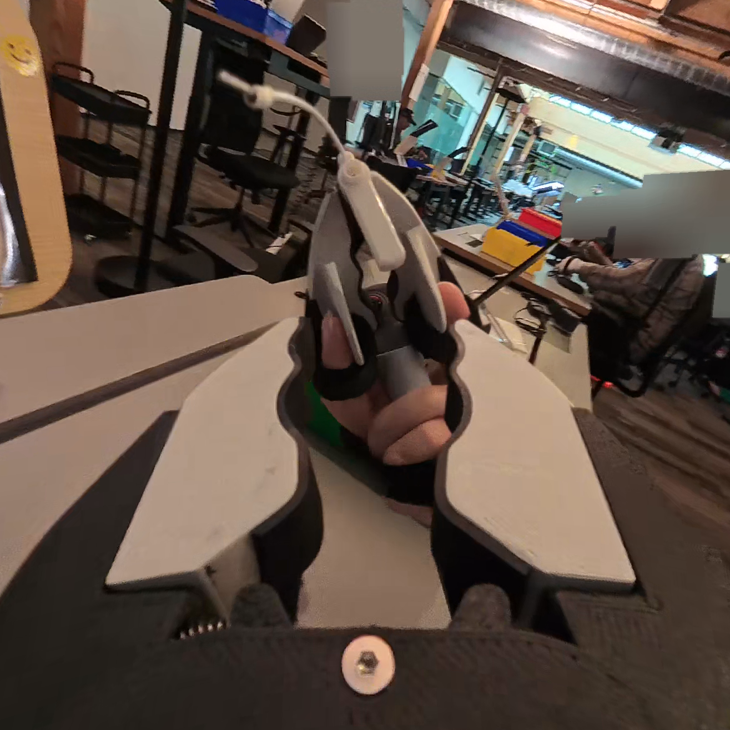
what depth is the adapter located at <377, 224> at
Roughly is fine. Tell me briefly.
166mm from the camera.
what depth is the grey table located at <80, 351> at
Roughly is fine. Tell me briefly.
533mm from the camera.
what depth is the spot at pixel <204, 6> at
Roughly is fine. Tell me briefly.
2053mm from the camera.
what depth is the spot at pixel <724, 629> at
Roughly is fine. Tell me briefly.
56mm from the camera.
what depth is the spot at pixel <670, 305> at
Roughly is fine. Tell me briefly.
1787mm from the camera.
